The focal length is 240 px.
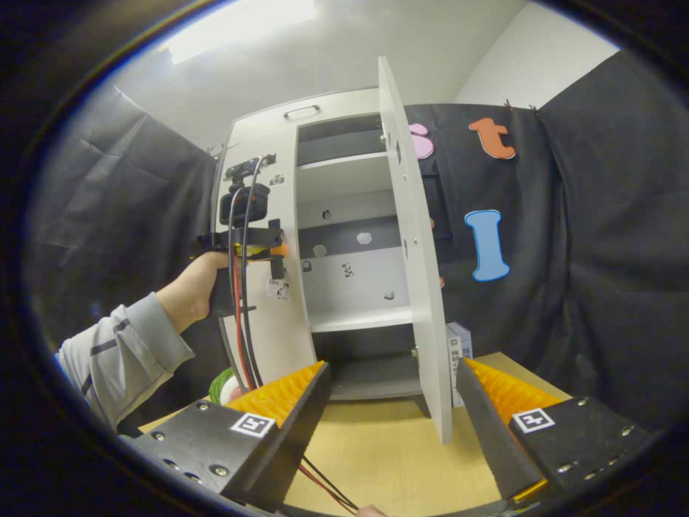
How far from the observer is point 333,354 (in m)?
0.624

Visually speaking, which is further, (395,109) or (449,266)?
(449,266)

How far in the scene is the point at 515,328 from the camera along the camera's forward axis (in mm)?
481

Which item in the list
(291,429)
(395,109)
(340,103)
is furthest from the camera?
(340,103)

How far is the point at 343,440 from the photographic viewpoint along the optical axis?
347mm

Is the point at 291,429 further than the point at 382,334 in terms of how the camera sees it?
No

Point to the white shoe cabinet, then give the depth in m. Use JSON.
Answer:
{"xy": [331, 105], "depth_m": 0.405}

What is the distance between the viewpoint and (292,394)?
103 millimetres

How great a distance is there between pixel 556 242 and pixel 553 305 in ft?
0.693

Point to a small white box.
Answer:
[461,342]

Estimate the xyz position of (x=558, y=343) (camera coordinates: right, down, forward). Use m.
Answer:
(0.637, 0.300, 0.452)

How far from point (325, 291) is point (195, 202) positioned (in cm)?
53.9

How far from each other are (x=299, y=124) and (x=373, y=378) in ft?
2.132

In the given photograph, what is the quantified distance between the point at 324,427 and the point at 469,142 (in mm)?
890

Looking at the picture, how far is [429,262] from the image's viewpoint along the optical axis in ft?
0.642

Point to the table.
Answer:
(391, 453)

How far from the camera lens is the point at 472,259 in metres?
0.502

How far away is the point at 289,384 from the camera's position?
0.113 m

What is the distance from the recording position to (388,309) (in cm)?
52.7

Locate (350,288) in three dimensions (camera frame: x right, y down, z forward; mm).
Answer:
(14, 88, 601)
